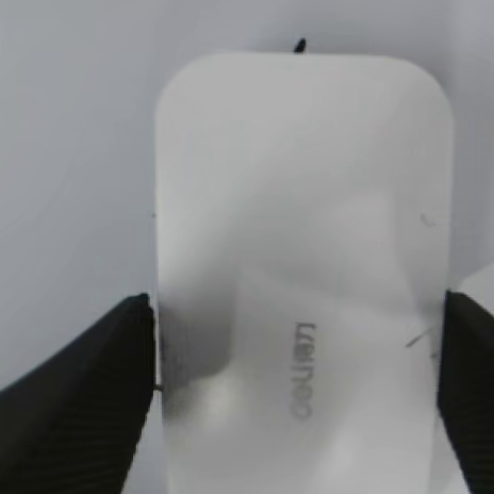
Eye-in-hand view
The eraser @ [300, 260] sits 0.022 meters from the gripper's fingertips.
